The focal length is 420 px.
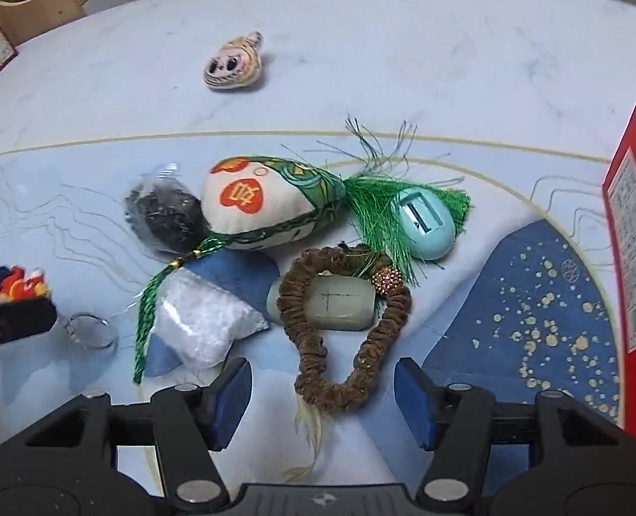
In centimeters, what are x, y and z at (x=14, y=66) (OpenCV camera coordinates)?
(-51.9, -33.1, 52.7)

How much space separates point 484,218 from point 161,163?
0.226 m

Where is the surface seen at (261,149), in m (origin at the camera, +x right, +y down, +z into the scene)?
(-0.038, -0.073, 0.278)

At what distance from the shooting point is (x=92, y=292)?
24.4 centimetres

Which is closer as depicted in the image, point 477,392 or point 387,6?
point 477,392

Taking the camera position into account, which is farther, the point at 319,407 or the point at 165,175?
the point at 165,175

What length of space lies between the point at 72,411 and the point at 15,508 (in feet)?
0.116

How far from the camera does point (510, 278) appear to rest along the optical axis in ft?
0.656

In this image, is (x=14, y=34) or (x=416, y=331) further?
(x=14, y=34)

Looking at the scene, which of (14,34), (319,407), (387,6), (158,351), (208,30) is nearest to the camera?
(319,407)

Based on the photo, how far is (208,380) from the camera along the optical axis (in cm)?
20.1

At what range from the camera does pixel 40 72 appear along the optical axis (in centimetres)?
47.0

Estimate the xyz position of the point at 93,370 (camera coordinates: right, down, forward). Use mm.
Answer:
(-131, 65, 215)

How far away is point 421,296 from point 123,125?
0.291 metres

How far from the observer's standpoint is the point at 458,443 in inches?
2.72

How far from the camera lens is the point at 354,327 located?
19.5cm

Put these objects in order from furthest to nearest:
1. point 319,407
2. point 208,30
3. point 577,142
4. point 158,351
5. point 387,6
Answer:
point 208,30 → point 387,6 → point 577,142 → point 158,351 → point 319,407

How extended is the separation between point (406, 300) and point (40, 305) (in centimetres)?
17.5

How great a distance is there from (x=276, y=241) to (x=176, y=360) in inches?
3.26

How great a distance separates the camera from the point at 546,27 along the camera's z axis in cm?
31.0

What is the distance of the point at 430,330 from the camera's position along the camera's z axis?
0.640ft

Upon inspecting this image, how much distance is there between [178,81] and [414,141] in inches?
8.94

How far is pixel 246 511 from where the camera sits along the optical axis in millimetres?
51
